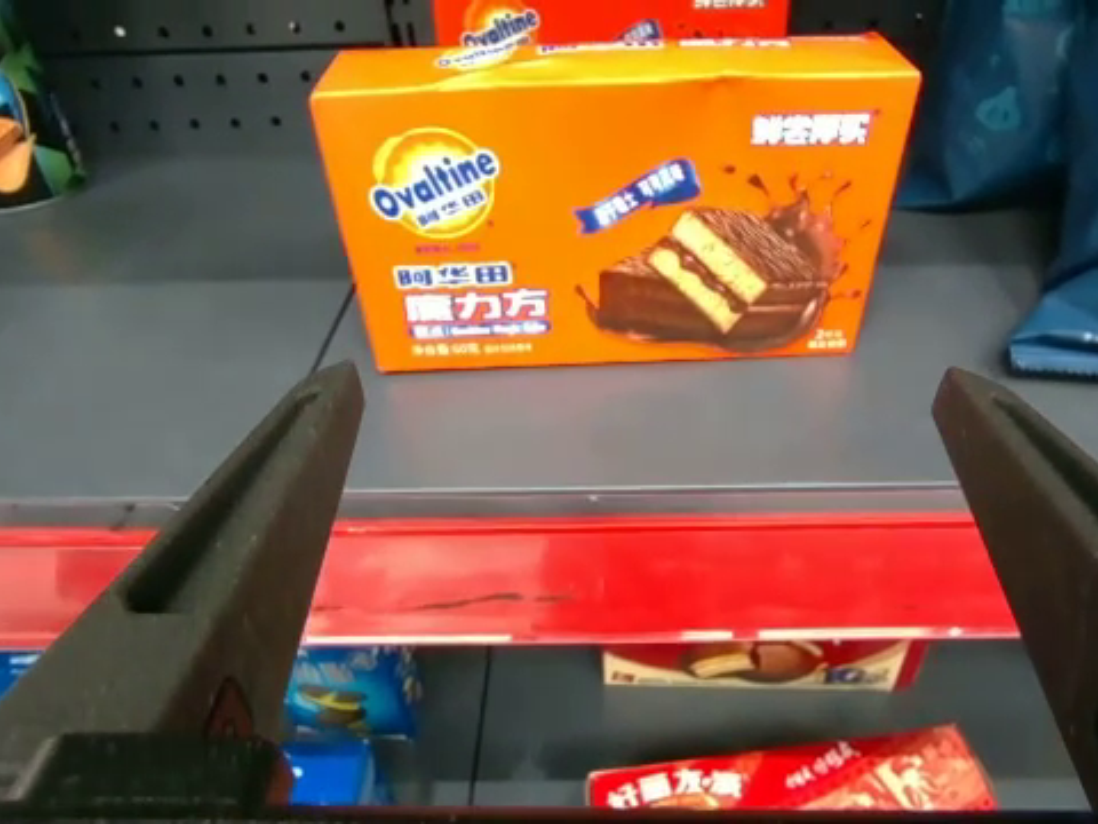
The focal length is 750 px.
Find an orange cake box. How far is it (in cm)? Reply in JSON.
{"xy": [611, 197], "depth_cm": 23.7}
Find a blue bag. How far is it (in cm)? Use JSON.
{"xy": [987, 159], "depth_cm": 35.7}
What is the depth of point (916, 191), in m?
0.374
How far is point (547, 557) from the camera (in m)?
0.231
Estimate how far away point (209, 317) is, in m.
0.316
